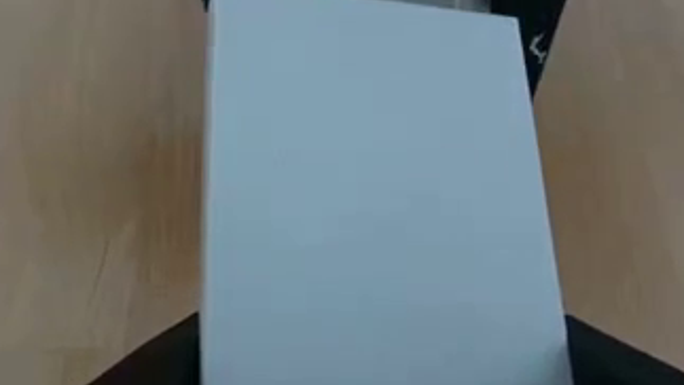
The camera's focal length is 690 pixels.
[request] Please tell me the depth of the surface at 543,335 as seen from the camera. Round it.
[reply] about 10 centimetres
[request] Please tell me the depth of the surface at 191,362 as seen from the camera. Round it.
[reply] about 9 centimetres
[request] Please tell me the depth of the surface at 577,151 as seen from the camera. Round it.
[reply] about 18 centimetres
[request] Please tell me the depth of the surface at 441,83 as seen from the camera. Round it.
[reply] about 12 centimetres
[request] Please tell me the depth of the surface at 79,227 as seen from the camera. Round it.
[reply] about 18 centimetres
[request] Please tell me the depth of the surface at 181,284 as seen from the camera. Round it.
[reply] about 17 centimetres
